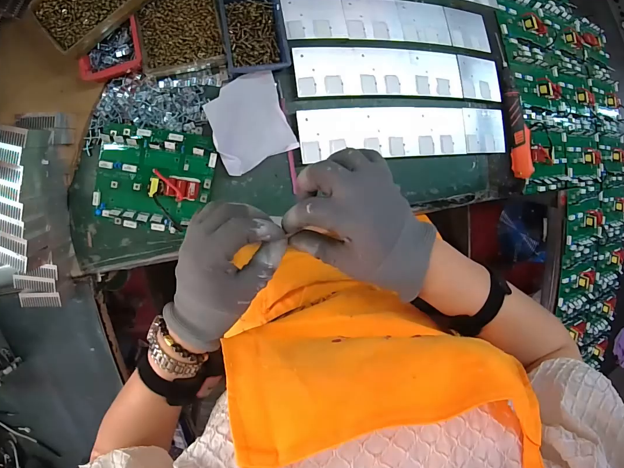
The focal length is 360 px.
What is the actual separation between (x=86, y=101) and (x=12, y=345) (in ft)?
1.695

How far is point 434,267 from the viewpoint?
299mm

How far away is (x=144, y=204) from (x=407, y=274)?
16.35 inches

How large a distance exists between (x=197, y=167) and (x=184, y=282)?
29.4 centimetres

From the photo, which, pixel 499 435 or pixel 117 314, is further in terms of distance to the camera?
pixel 117 314

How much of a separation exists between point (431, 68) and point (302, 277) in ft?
1.457

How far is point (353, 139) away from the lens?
0.569 meters

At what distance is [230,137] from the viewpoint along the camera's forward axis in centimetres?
51.9

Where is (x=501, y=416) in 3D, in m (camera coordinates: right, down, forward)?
(0.130, 0.114, 0.188)

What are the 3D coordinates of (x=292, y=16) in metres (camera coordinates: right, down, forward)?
(-0.016, -0.354, 0.506)

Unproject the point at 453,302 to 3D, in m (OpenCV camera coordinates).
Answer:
(0.131, 0.061, 0.306)

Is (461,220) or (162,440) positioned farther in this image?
(461,220)

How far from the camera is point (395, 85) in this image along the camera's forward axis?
0.569m

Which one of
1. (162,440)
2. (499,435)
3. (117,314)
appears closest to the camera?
(499,435)

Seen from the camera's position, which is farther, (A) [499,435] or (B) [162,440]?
(B) [162,440]

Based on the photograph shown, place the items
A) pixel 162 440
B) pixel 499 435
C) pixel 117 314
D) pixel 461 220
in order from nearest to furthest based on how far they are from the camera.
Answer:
pixel 499 435
pixel 162 440
pixel 117 314
pixel 461 220

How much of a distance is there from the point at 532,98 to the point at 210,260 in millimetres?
789

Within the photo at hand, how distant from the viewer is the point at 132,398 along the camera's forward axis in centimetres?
30.1

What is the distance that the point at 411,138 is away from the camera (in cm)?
59.3

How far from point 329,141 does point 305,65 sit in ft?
0.422

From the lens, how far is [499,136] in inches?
24.72

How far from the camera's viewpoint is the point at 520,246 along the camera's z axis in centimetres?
108.1

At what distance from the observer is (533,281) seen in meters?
1.259
